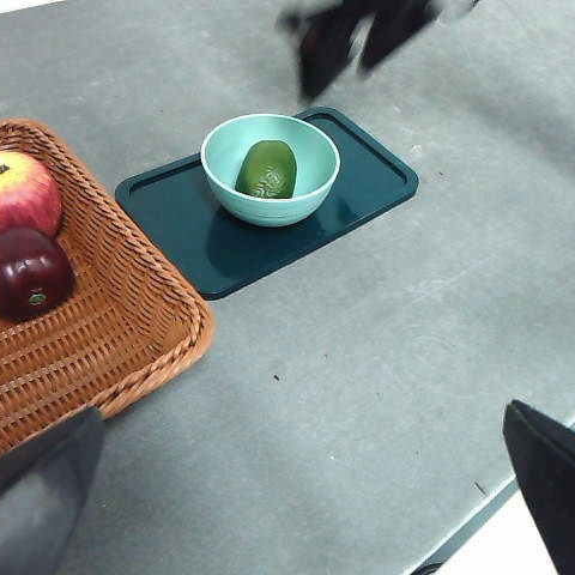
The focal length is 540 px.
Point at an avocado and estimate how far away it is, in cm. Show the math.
Pixel: (267, 169)
Edges: (242, 164), (295, 173)
Span in pixels = √((295 - 242)² + (173 - 164)²) = 54 px
Real span ≈ 4.8 cm
Depth = focal length · real span / span in pixels = 540 · 4.8 / 54 = 48.0 cm
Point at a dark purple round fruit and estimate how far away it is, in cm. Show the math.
Pixel: (22, 272)
Edges: (7, 231), (35, 316)
Span in pixels = √((35 - 7)² + (316 - 231)²) = 89 px
Real span ≈ 6.2 cm
Depth = focal length · real span / span in pixels = 540 · 6.2 / 89 = 37.6 cm
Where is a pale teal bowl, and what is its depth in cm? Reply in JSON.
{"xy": [313, 189], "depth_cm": 49.4}
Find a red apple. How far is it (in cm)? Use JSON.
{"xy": [10, 193], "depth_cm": 39.3}
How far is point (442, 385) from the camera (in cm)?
40.9
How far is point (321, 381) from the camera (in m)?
0.401
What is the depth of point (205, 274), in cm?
44.8
